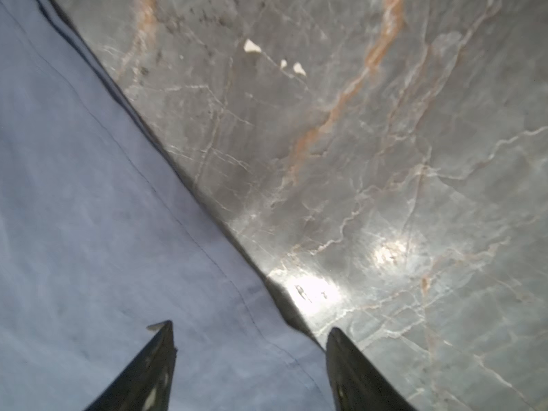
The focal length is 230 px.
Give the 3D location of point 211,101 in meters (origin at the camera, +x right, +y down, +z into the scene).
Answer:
(-0.033, -0.050, 0.116)

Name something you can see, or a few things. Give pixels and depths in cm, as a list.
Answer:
- hem [221,241]: 13.1 cm

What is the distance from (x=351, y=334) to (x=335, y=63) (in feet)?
0.431

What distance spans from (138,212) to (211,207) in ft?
0.154

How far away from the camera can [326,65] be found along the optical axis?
10.7 cm

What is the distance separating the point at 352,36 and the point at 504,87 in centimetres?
6.3

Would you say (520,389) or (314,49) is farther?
(520,389)

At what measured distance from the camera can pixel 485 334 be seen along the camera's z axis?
0.411ft

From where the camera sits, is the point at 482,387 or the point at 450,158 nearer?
the point at 450,158

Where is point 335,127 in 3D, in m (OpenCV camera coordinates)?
(0.028, -0.035, 0.112)

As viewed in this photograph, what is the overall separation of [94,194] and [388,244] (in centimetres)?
17.2

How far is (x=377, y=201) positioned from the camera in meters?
0.117

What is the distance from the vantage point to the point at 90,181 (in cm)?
13.2

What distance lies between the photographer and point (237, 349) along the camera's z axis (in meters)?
0.146

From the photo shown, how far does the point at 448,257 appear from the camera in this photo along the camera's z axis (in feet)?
0.391

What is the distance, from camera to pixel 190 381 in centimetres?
15.7

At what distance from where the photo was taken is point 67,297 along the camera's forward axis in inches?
6.06
